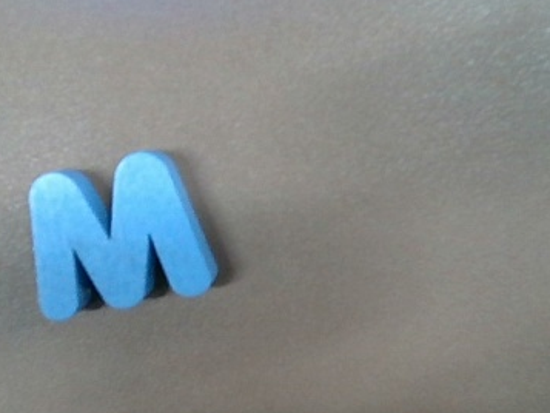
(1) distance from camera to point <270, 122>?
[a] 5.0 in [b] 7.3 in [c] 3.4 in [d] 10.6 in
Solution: [a]
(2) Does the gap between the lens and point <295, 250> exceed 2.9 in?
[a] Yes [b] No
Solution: [a]
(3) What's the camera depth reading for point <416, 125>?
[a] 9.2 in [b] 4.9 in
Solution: [b]
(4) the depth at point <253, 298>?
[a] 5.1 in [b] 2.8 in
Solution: [a]
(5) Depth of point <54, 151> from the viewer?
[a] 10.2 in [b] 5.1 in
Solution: [b]
